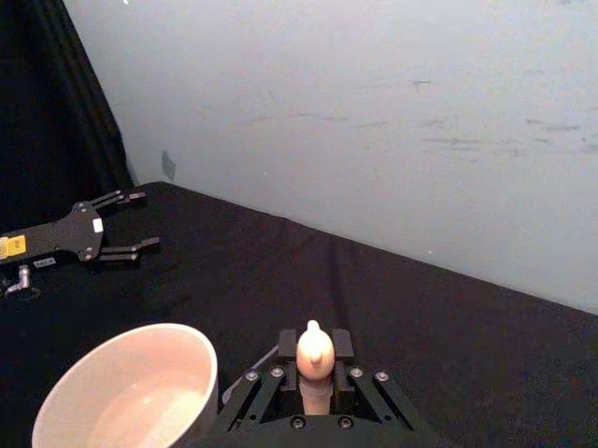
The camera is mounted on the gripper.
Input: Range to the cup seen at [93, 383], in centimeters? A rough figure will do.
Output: Approx. 31 cm.
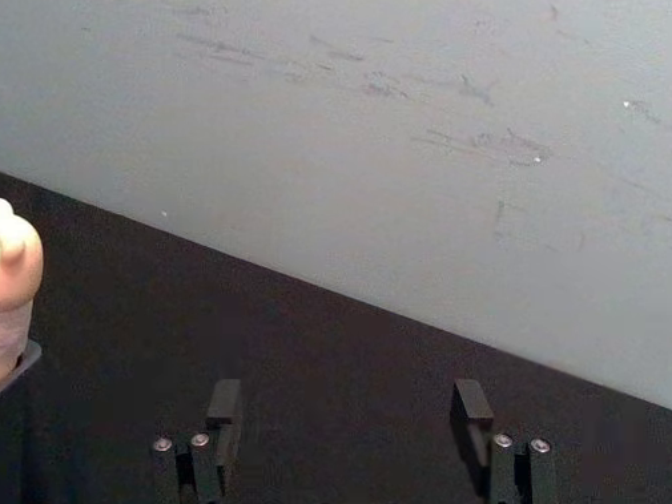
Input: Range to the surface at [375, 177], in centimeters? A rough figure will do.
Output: Approx. 39 cm.
